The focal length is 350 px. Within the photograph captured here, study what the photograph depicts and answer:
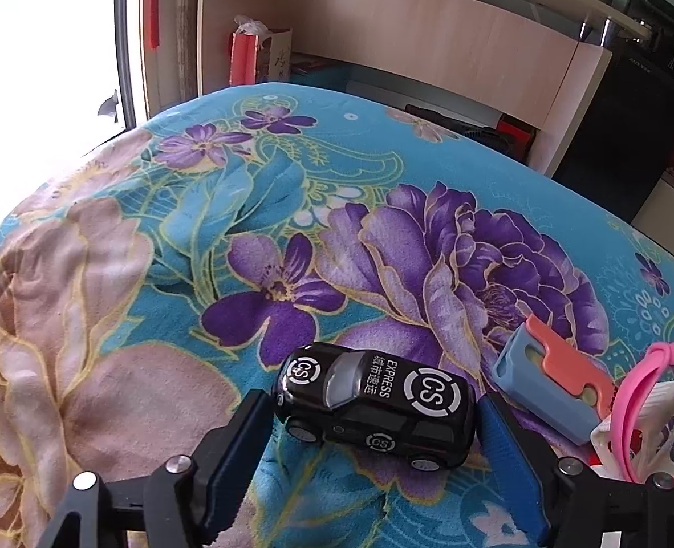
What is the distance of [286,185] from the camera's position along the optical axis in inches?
8.88

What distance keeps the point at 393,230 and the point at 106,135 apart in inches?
62.42

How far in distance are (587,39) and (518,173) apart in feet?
3.840

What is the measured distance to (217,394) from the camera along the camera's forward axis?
0.128 meters

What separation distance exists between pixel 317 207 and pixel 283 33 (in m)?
1.175

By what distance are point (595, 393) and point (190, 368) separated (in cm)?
18.8

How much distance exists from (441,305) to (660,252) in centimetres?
28.6

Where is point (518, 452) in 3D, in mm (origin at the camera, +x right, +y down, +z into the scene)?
(47, 47, 75)

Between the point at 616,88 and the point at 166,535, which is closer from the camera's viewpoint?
the point at 166,535

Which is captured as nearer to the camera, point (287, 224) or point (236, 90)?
point (287, 224)

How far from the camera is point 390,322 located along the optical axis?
6.44 inches

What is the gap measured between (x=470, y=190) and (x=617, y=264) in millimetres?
141

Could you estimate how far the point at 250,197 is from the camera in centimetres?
21.1

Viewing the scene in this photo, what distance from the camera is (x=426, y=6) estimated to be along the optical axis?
985mm

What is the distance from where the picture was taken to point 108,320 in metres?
0.138

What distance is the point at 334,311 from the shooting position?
16.4cm

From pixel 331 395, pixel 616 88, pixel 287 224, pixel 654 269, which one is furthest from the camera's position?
pixel 616 88

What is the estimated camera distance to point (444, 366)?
0.151 m

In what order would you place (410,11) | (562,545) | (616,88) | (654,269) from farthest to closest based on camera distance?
(410,11)
(616,88)
(654,269)
(562,545)

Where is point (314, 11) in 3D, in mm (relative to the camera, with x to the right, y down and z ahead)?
(-125, -1113, 1174)

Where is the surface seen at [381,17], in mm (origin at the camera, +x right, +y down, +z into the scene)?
(143, -1004, 1091)

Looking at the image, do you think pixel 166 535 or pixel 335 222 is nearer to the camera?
pixel 166 535

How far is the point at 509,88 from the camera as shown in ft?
3.454
